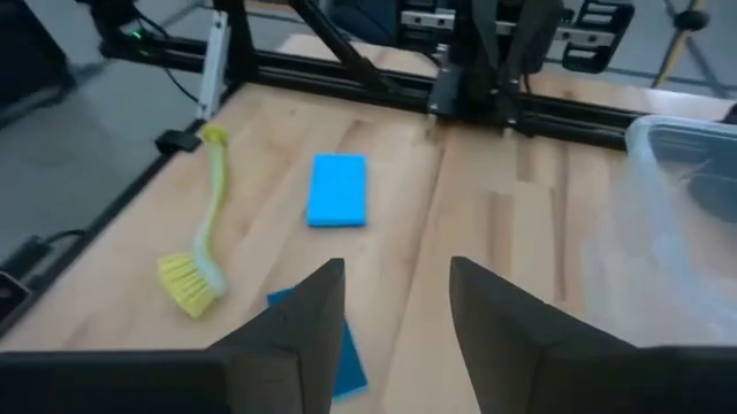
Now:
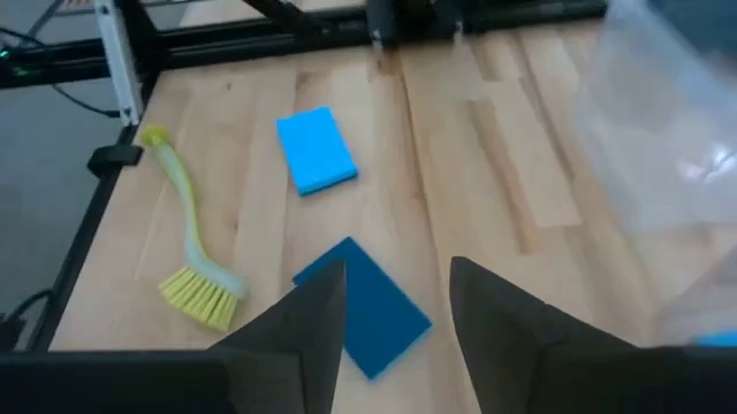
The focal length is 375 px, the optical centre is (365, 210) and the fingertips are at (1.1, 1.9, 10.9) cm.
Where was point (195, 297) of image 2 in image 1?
[182, 279]
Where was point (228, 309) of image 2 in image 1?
[204, 300]
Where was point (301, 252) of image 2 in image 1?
[284, 275]
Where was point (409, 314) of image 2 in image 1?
[352, 368]
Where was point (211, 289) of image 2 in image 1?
[197, 278]
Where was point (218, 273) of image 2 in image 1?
[209, 267]
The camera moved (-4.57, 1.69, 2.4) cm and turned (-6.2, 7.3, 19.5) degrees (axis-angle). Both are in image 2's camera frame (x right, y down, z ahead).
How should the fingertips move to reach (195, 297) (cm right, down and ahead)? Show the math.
In image 1: (182, 279)
Lens distortion: small
Corrected for the turn = (182, 279) rotated by (6.2, -7.3, -19.5) degrees = (154, 309)
Disparity in x = 154 - 195 = -41 px
Pixels from centre = 154 - 365 = -211 px
Depth = (focal length * move right - pixels from centre * move ahead) / disparity = (375 * (-4.57) - (-211) * 2.4) / (-41) = (-1713.75 - (-506.4)) / (-41) = -1207.35 / (-41) = 29.4 cm
Right of the camera: about -13.4 cm
Down from the camera: about 6.9 cm
From the fingertips = (right, down, depth) - fingertips = (-13.4, 6.9, 29.4) - (1.1, 1.9, 10.9) = (-14.5, 5.0, 18.5) cm
Between the fingers? no
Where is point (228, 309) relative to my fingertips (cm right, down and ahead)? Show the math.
In image 1: (204, 300)
Lens distortion: small
Corrected for the turn = (204, 300) rotated by (6.2, -7.3, -19.5) degrees = (185, 321)
Disparity in x = 185 - 228 = -43 px
Pixels from centre = 185 - 365 = -180 px
Depth = (focal length * move right - pixels from centre * move ahead) / disparity = (375 * (-4.57) - (-180) * 2.4) / (-43) = (-1713.75 - (-432)) / (-43) = -1281.75 / (-43) = 29.8 cm
Right of the camera: about -11.0 cm
Down from the camera: about 8.0 cm
From the fingertips = (right, down, depth) - fingertips = (-11.0, 8.0, 29.8) - (1.1, 1.9, 10.9) = (-12.1, 6.1, 18.9) cm
Between the fingers? no
